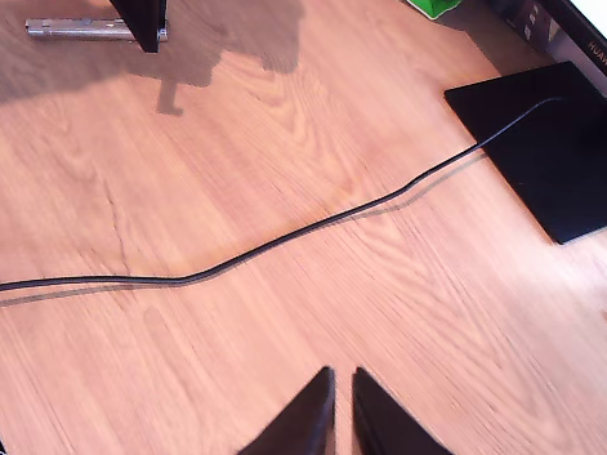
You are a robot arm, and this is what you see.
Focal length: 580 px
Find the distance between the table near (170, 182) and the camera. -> The camera is 0.443 m from the table near (170, 182).
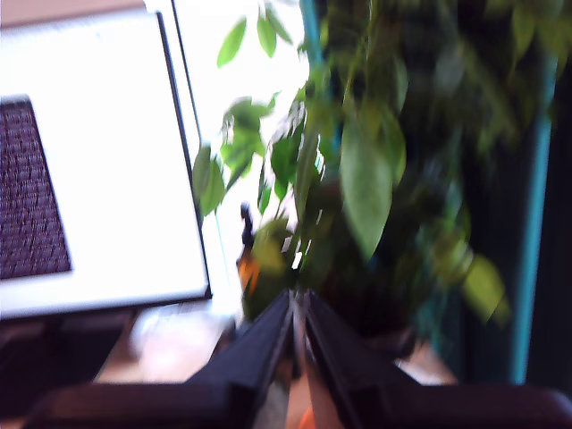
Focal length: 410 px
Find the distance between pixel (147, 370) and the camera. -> The camera is 0.562 m from pixel (147, 370).
